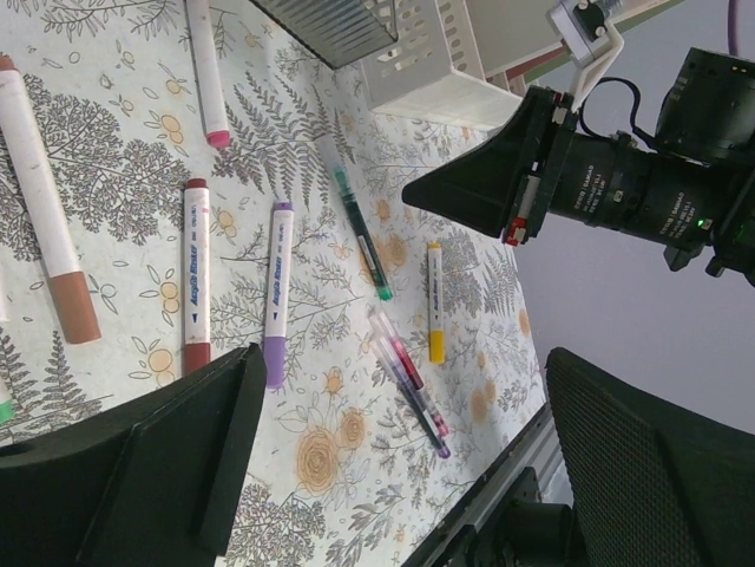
Is the green pen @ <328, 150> less than 20 cm from the gripper's fingertips? Return JSON. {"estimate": false}
What direction, left or right, puts the gripper in line with the purple-capped marker @ <283, 217>? Return JSON. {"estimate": "left"}
How far ahead of the fingertips, in the direction they point, is the purple-capped marker @ <283, 217>, in cm? Round it. Return JSON. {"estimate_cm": 17}
